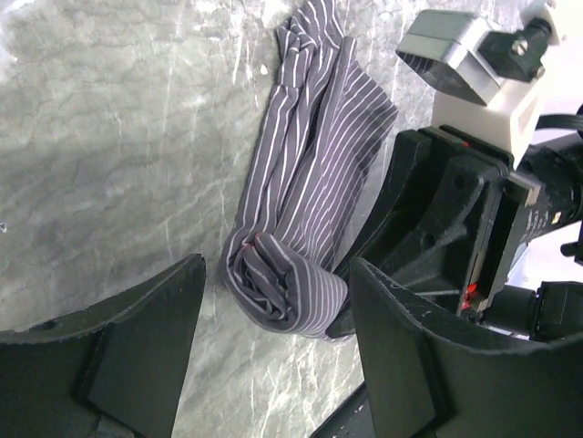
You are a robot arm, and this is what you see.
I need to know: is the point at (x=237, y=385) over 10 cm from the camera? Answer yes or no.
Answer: Yes.
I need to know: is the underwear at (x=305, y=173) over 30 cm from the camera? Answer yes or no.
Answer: No.
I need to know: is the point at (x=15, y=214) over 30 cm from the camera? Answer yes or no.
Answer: No.
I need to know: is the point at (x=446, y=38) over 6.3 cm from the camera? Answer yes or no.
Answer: Yes.
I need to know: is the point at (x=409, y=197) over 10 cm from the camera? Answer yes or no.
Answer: Yes.
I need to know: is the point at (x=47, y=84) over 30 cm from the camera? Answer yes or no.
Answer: No.
